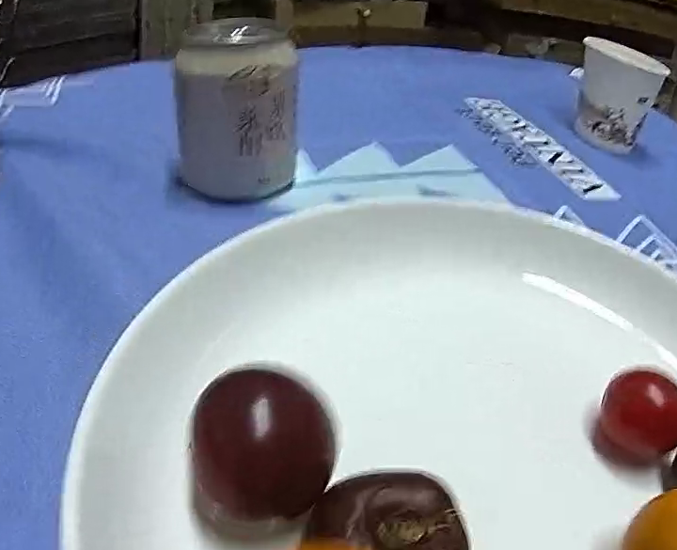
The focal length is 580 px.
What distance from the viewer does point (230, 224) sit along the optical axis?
288mm

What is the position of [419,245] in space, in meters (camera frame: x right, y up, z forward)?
(0.033, 0.012, 0.236)

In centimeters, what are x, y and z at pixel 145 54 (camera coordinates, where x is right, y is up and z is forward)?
(-41.8, 52.2, 119.8)

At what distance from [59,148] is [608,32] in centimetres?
141.1

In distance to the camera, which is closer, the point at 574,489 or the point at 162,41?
the point at 574,489

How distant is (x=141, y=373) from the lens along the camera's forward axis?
15.8 centimetres

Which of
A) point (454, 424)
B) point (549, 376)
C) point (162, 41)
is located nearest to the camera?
point (454, 424)

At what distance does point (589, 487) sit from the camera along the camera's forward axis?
0.549 feet

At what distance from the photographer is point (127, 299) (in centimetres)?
23.4

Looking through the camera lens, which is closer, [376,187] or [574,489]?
[574,489]

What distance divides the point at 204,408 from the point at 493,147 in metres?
0.324

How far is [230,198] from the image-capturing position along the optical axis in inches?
12.00

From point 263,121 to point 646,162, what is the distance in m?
0.325

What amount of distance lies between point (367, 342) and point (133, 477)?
100mm

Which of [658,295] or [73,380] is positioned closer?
[73,380]

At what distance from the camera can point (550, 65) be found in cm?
62.8

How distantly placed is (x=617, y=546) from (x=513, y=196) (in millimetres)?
231

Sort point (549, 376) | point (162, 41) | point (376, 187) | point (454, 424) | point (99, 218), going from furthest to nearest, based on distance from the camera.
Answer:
point (162, 41), point (376, 187), point (99, 218), point (549, 376), point (454, 424)

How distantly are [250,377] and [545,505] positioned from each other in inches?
3.94

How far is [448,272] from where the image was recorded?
236 millimetres

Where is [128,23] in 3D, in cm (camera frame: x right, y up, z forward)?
(-44.0, 58.1, 113.5)

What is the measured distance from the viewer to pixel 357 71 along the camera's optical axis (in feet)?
1.667

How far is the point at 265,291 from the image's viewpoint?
0.669 ft
